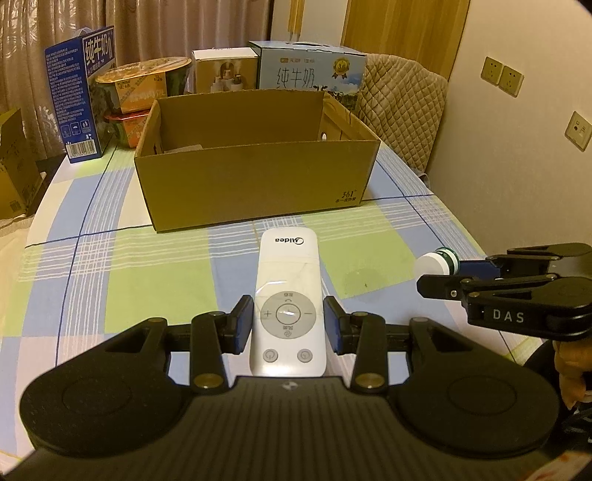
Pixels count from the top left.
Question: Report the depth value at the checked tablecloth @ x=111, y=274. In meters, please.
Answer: 0.311 m

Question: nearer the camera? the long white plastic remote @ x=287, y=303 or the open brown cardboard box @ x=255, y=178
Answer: The long white plastic remote

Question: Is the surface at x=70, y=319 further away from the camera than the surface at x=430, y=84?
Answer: No

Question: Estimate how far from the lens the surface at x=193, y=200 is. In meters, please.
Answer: 0.347 m

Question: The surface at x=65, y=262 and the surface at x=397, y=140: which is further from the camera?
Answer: The surface at x=397, y=140

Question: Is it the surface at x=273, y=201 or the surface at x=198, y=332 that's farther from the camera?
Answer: The surface at x=273, y=201

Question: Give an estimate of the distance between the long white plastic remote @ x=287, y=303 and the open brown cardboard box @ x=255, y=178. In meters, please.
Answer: 0.234 m

